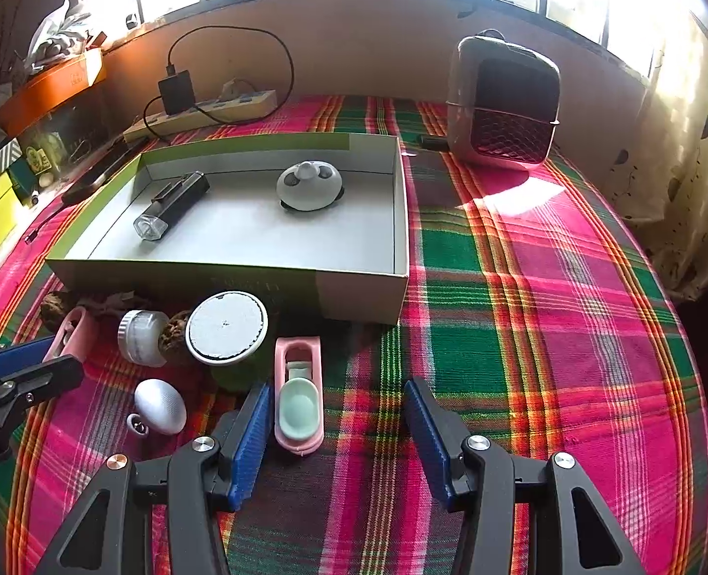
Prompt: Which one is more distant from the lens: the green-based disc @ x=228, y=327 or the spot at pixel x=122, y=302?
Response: Probably the spot at pixel x=122, y=302.

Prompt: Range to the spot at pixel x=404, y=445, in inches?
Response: That's 4.3 inches.

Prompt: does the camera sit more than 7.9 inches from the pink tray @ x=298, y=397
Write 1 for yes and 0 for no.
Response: 0

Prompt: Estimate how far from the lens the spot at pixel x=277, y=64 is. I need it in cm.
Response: The depth is 39.4 centimetres.

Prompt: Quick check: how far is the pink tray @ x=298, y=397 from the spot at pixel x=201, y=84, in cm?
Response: Straight line: 56.7 centimetres.

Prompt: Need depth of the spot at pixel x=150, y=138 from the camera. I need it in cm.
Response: Estimated at 35.4 centimetres.

